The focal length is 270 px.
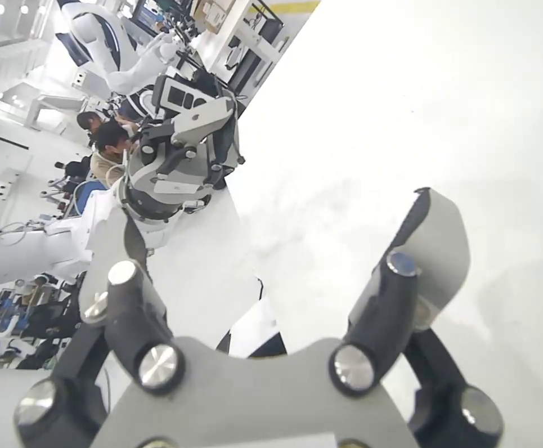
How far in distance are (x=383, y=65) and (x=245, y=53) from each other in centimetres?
232.4

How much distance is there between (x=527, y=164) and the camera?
183 mm

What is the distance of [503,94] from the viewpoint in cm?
20.1

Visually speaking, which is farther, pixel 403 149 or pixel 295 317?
pixel 295 317

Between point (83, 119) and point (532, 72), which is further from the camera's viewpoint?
point (83, 119)

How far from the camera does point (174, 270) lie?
7.967ft

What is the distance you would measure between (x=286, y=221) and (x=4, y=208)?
593.9 cm

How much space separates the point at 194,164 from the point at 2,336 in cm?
508.4

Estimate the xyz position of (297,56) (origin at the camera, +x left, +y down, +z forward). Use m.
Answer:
(-0.054, -0.327, 0.457)

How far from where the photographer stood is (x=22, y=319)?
11.668 ft

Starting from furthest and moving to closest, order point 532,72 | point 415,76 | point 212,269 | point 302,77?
1. point 212,269
2. point 302,77
3. point 415,76
4. point 532,72

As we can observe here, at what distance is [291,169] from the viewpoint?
1.235 feet

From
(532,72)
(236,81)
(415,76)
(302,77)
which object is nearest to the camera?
(532,72)

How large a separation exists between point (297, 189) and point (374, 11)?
284 millimetres

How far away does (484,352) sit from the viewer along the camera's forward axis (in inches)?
7.02

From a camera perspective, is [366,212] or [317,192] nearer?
[366,212]

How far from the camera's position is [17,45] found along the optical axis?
3737 millimetres

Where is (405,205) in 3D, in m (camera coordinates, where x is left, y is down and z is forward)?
(-0.126, -0.019, 0.240)

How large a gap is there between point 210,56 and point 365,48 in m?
1.289

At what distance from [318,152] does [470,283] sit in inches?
8.74

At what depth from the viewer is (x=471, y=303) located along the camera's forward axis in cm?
18.9

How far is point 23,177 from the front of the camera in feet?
13.483

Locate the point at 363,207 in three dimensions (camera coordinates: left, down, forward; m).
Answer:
(-0.098, -0.019, 0.271)
